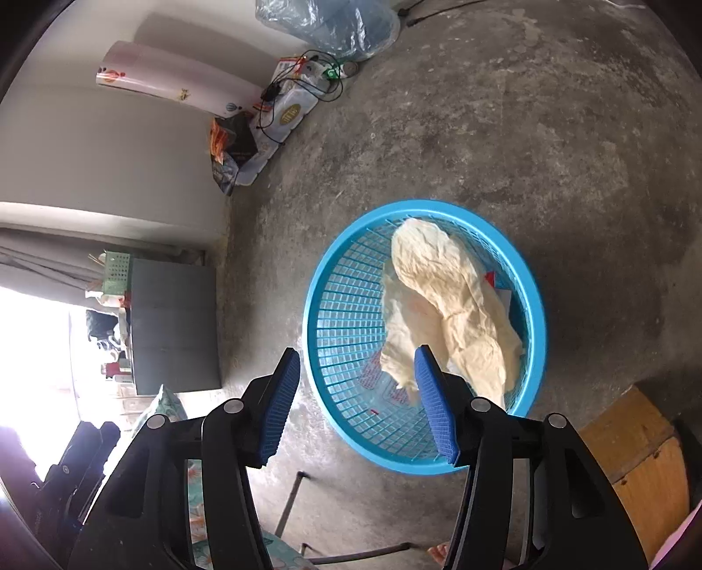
The distance between the lens and the basket @ (351,443) is 23.8 centimetres.
The distance between the lens and the surface at (209,426) is 6.5 centimetres.
The distance between the lens and the surface at (565,198) is 28.1 centimetres.
The distance between the lens and the surface at (221,325) is 96.7 centimetres.
The distance between the lens and the surface at (245,197) is 90.7 centimetres.
The distance between the lens and the surface at (404,120) is 47.5 centimetres.
Measured point to point, the basket @ (351,443) and the surface at (221,325) are 90.6 centimetres apart.
